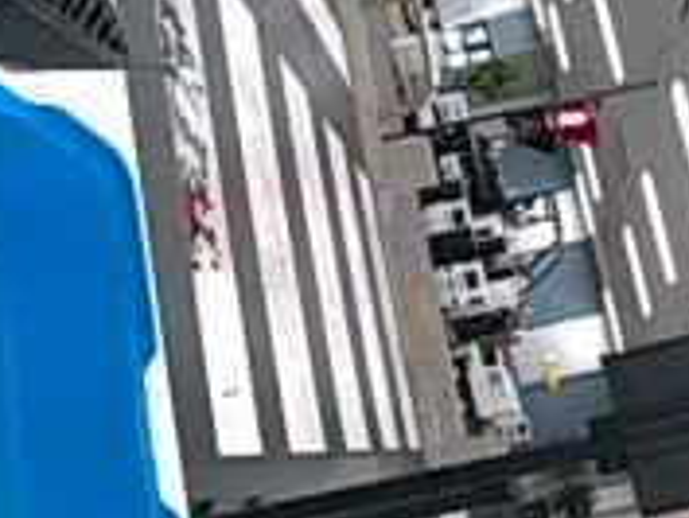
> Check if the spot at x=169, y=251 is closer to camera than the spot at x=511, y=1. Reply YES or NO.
YES
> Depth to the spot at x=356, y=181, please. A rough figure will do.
629 cm
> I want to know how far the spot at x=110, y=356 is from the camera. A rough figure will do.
47 cm
